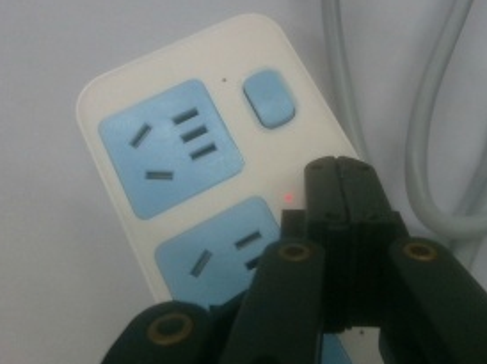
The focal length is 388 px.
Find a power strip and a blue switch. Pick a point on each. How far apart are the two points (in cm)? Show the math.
Power strip: at (193, 181), depth ≈ 11.4 cm
Blue switch: at (269, 100), depth ≈ 11.7 cm
Gap across the image ≈ 3.3 cm
Depth gap = 11.7 − 11.4 = 0.3 cm
Straight-line distance = √(gap across the image² + depth gap²) = √(3.3² + 0.3²) = 3.3 cm
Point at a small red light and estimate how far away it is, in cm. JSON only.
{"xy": [290, 196], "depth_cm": 11.2}
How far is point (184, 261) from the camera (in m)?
0.109
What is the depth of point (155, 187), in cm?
11.4
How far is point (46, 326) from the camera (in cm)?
13.1
